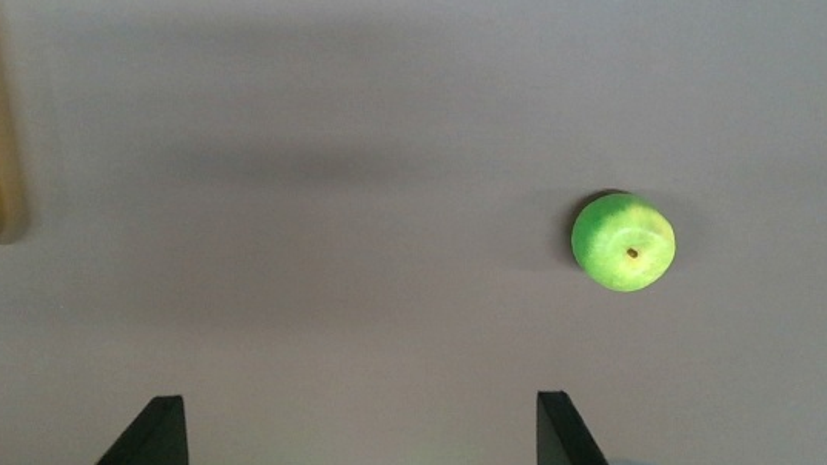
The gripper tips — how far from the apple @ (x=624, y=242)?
roughly 37.0 cm
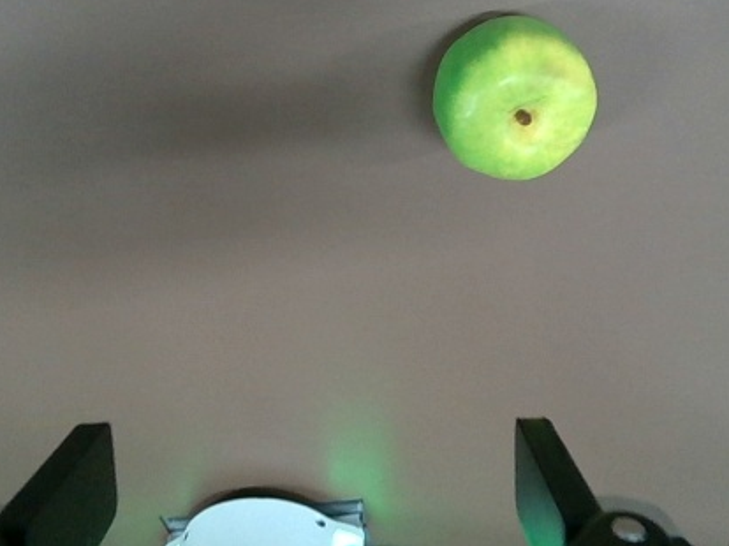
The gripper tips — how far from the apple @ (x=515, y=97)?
roughly 20.5 cm
